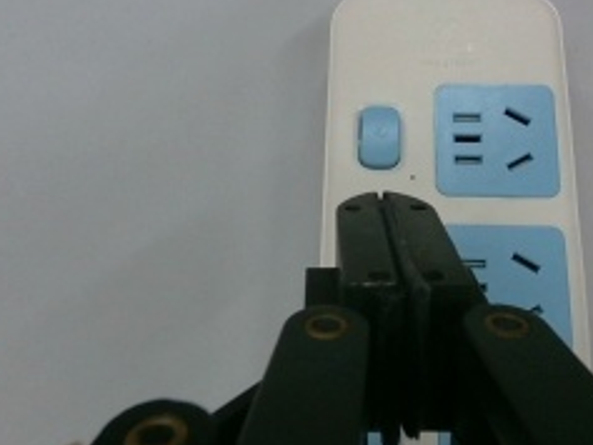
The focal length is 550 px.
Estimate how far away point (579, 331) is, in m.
0.14
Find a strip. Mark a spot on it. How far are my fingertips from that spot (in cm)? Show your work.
Where the fingertips would meet: at (384, 236), depth ≈ 11.4 cm
Strip: at (446, 38), depth ≈ 16.5 cm
Ahead = object depth - fingertip depth = 16.5 - 11.4 = 5.1 cm
Right of the fingertips ≈ 2.3 cm
Down from the fingertips ≈ -5.7 cm
Total distance = √(ahead² + right² + down²) = √(5.1² + 2.3² + (-5.7)²) = 8.0 cm
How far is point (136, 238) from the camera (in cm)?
18.3
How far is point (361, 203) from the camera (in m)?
0.12
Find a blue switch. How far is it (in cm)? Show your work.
Pixel: (379, 136)
Edge pixels: (380, 106), (380, 168)
Apparent size = 168 - 106 = 62 px
Physical size ≈ 1.9 cm
Distance from the camera = focal length × physical size / apparent size = 550 × 1.9 / 62 = 16.9 cm
